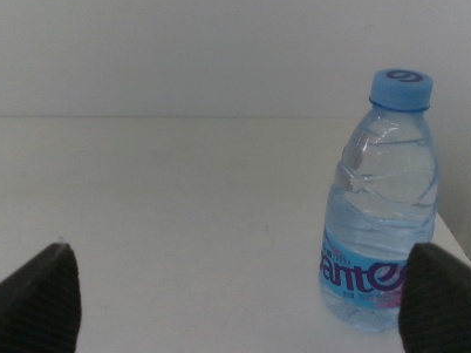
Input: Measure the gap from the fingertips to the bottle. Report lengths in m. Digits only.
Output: 0.201
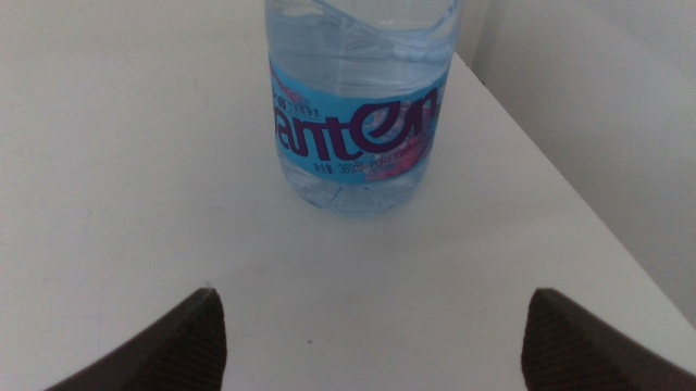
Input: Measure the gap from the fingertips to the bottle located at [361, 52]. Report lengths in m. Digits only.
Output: 0.080
